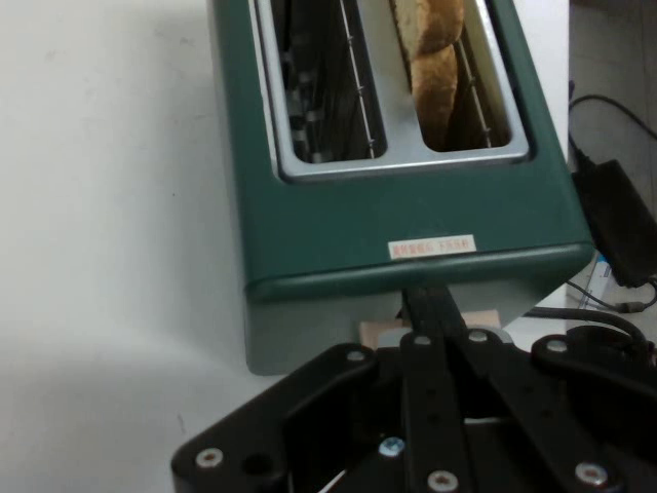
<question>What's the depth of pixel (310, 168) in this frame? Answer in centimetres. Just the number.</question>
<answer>21.7</answer>
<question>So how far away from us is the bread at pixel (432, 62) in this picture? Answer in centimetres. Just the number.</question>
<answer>22.2</answer>
